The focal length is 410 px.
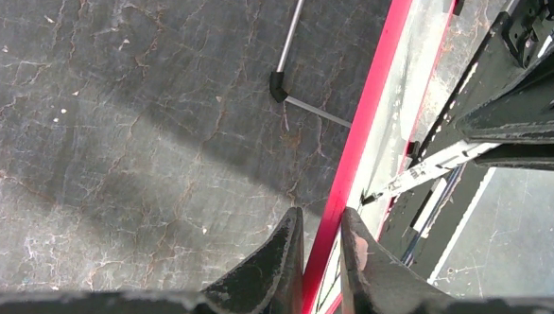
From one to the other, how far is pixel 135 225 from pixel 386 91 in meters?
0.24

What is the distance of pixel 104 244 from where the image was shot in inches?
12.13

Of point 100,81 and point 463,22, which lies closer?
point 100,81

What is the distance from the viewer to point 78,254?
302mm

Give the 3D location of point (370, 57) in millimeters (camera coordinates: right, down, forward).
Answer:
(90, -95, 385)

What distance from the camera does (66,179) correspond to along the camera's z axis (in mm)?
291

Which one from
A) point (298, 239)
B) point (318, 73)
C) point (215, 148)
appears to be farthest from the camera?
point (318, 73)

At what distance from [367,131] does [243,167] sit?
8.66 inches

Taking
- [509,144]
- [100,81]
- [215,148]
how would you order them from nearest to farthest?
[509,144] → [100,81] → [215,148]

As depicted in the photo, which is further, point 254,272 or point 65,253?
point 65,253

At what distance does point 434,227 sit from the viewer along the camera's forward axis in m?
0.47

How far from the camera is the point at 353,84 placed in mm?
381

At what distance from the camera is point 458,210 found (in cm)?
48.2

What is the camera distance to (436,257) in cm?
47.7

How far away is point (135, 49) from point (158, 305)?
11.30 inches

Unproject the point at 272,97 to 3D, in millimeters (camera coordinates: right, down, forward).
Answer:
(-2, -50, 348)

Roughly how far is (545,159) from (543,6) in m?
0.43

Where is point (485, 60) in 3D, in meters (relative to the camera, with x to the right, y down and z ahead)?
(0.249, -0.116, 0.462)

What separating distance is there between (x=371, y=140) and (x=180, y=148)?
20.4 cm

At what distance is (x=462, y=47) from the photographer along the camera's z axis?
44.1 cm

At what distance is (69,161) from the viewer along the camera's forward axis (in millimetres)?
290

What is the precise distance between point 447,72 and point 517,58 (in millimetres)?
126

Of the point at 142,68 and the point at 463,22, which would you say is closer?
the point at 142,68
